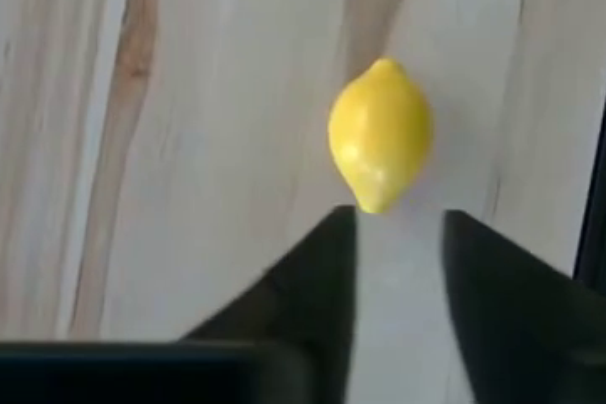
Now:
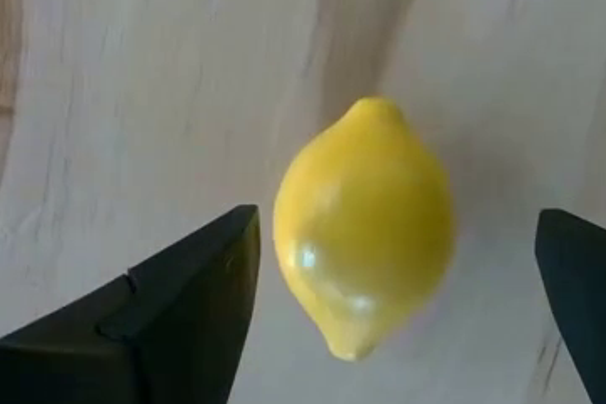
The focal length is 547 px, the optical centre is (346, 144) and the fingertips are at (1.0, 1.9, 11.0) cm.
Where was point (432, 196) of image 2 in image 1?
[420, 112]
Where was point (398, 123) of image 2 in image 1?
[400, 72]
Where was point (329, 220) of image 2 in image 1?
[363, 129]
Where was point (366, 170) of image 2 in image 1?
[382, 99]
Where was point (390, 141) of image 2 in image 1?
[395, 83]
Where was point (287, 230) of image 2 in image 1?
[337, 137]
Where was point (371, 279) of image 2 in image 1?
[387, 161]
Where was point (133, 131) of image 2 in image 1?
[227, 86]
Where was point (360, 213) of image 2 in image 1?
[380, 124]
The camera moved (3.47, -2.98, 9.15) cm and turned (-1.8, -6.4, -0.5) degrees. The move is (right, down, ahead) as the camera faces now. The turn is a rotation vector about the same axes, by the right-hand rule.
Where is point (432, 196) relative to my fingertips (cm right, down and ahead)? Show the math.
Same point in image 1: (420, 112)
Lens distortion: small
With the camera's turn undone = (420, 112) rotated by (1.8, 6.4, 0.5) degrees = (484, 95)
Parallax in y = 95 - 196 = -101 px
Pixels from centre = 95 - 144 = -49 px
Depth = (focal length × move down - pixels from centre × move ahead) / parallax = (547 × (-2.98) - (-49) × 9.15) / (-101) = (-1630.06 - (-448.35)) / (-101) = -1181.71 / (-101) = 11.7 cm
Right of the camera = (x - centre x) × depth / focal length = (432 - 346) × 11.7 / 547 = 1.8 cm
Down from the camera = (y - centre y) × depth / focal length = (196 - 144) × 11.7 / 547 = 1.1 cm
Offset = (right, down, depth) - fingertips = (1.8, 1.1, 11.7) - (1.0, 1.9, 11.0) = (0.8, -0.8, 0.7) cm
Between the fingers? maybe
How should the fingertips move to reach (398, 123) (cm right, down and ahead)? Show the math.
Same point in image 1: (400, 72)
Lens distortion: small
With the camera's turn undone = (400, 72) rotated by (1.8, 6.4, 0.5) degrees = (464, 54)
Parallax in y = 54 - 123 = -69 px
Pixels from centre = 54 - 144 = -90 px
Depth = (focal length × move down - pixels from centre × move ahead) / parallax = (547 × (-2.98) - (-90) × 9.15) / (-69) = (-1630.06 - (-823.5)) / (-69) = -806.56 / (-69) = 11.7 cm
Right of the camera = (x - centre x) × depth / focal length = (398 - 346) × 11.7 / 547 = 1.1 cm
Down from the camera = (y - centre y) × depth / focal length = (123 - 144) × 11.7 / 547 = -0.4 cm
Offset = (right, down, depth) - fingertips = (1.1, -0.4, 11.7) - (1.0, 1.9, 11.0) = (0.1, -2.3, 0.7) cm
Between the fingers? no
